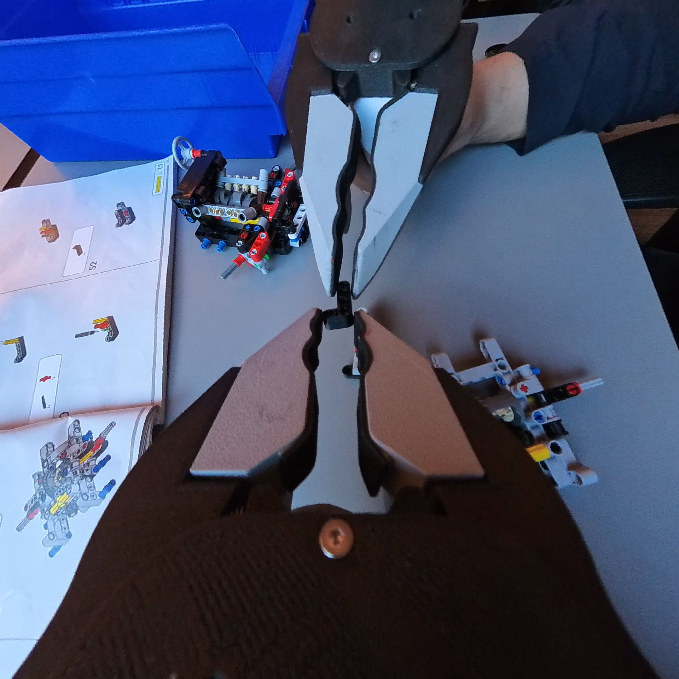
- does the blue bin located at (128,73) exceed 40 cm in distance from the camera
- nope
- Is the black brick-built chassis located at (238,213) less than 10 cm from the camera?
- nope
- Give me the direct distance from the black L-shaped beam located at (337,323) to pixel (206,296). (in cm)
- Roughly 14.4 cm.
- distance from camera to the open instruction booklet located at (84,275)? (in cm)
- 24.7 cm, roughly.
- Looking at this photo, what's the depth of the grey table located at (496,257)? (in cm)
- Depth: 21.9 cm.
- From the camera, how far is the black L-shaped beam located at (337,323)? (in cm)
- Close to 14.2 cm.
